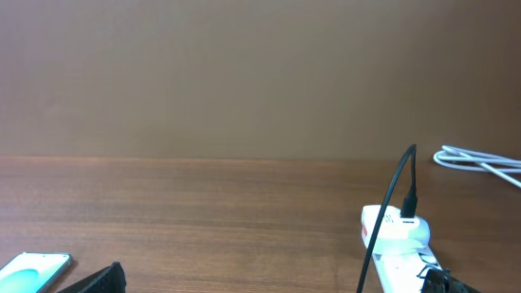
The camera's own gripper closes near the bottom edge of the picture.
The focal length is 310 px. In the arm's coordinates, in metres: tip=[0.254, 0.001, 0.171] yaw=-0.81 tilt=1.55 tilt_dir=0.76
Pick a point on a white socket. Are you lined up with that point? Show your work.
White socket: at (400, 248)
Where the gripper would land, going straight down: below the picture
Gap right in the picture ≈ 0.138 m
Gap up in the picture ≈ 0.194 m
Picture right, in the arm's axes = (cos(yaw), sin(yaw)) = (cos(-0.81), sin(-0.81)) = (0.689, -0.724)
Picture up, in the arm's axes = (-sin(yaw), cos(yaw)) = (0.724, 0.689)
Move = gap right · picture right + gap up · picture up = 0.138 · (0.689, -0.724) + 0.194 · (0.724, 0.689) = (0.236, 0.034) m
Goal = tip + move = (0.254, 0.001) + (0.236, 0.034) = (0.490, 0.035) m
Length of the move = √(0.236² + 0.034²) = 0.238 m
Lined up (within 0.02 m)? 0.238 ≥ 0.02, so no
